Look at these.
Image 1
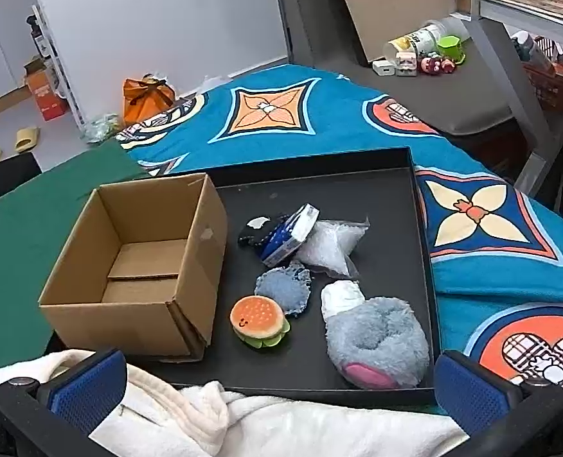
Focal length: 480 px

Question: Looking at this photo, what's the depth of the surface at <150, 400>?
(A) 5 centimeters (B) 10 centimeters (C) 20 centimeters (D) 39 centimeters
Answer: D

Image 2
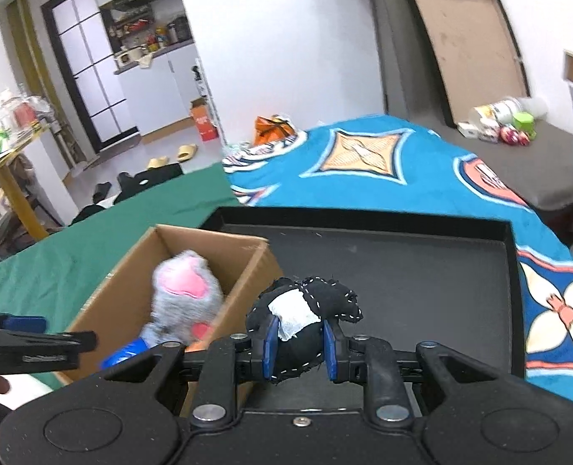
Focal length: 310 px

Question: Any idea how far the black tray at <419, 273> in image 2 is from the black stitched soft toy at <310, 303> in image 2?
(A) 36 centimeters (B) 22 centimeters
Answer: B

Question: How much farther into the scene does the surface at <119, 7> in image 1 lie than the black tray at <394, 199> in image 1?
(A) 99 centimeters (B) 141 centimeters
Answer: A

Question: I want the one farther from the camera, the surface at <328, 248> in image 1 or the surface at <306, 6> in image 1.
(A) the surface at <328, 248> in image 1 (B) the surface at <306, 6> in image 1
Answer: B

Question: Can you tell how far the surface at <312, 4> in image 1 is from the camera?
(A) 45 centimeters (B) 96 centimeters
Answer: B

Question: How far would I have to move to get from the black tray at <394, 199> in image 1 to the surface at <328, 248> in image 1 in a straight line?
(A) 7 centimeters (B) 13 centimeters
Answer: B

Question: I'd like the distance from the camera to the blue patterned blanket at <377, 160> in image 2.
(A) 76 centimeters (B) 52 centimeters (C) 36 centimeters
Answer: B

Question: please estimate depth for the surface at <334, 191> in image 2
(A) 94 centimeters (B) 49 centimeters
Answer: B

